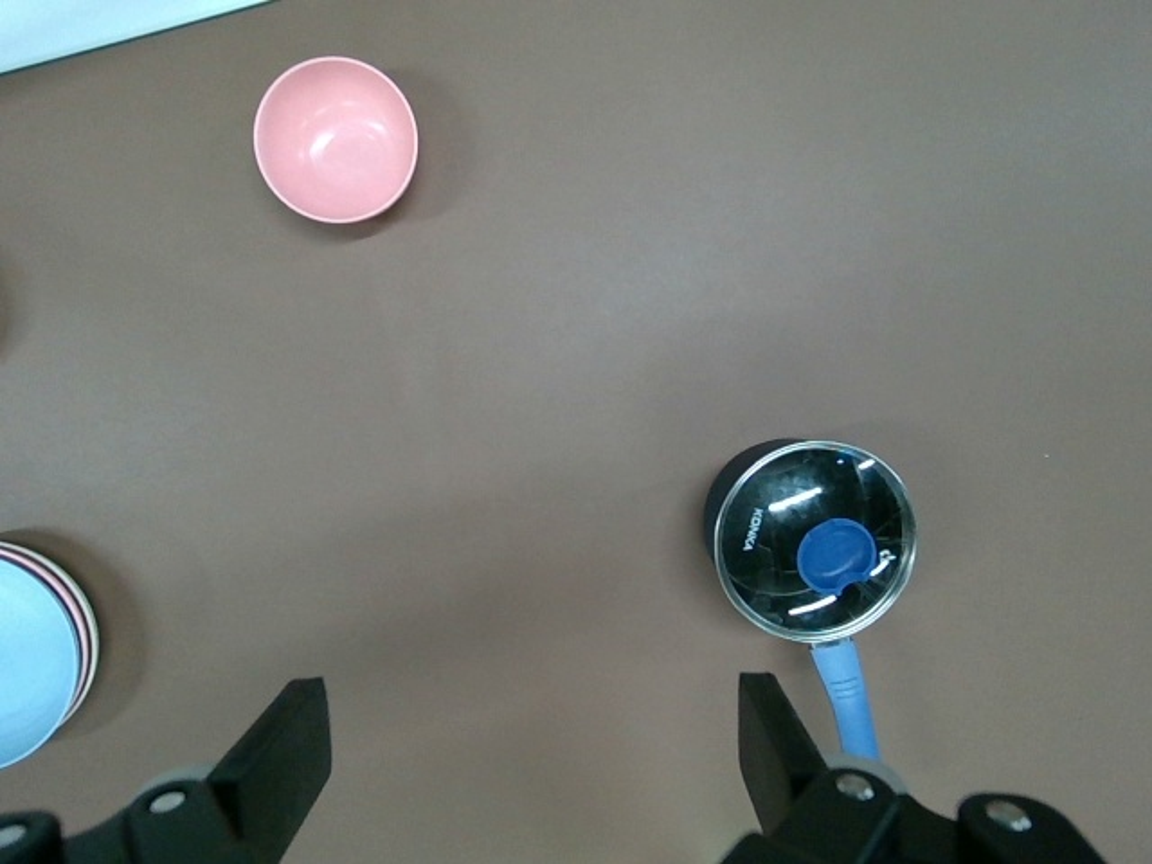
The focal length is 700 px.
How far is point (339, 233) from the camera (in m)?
0.632
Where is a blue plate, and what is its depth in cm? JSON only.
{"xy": [38, 638], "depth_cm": 62.6}
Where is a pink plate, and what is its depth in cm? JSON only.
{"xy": [333, 135], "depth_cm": 61.7}
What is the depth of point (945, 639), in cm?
67.4
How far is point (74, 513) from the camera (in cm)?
65.4
